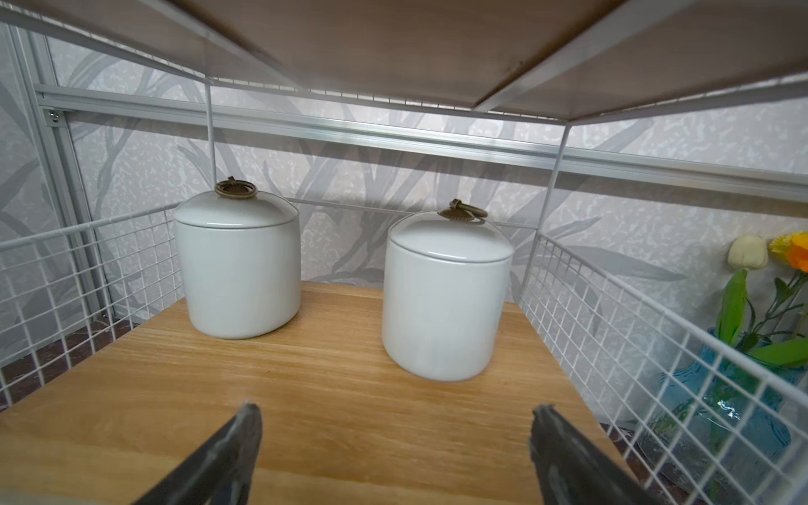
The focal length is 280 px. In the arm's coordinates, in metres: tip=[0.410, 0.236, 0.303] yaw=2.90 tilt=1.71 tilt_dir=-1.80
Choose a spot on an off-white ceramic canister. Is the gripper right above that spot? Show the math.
Off-white ceramic canister: at (237, 227)
Going straight down, the gripper lands: below the image
Error right in the image ≈ -0.097 m
Error up in the image ≈ 0.087 m
Image right, in the arm's axes = (cos(yaw), sin(yaw)) = (cos(2.90), sin(2.90)) = (-0.971, 0.239)
Image up, in the arm's axes = (-sin(yaw), cos(yaw)) = (-0.239, -0.971)
Move = error right × image right + error up × image up = -0.097 × (-0.971, 0.239) + 0.087 × (-0.239, -0.971) = (0.073, -0.108) m
New position = tip + move = (0.410, 0.236) + (0.073, -0.108) = (0.483, 0.128) m
Distance to move = √(0.073² + (-0.108)²) = 0.130 m
Lined up (within 0.02 m)? 0.130 ≥ 0.02, so no
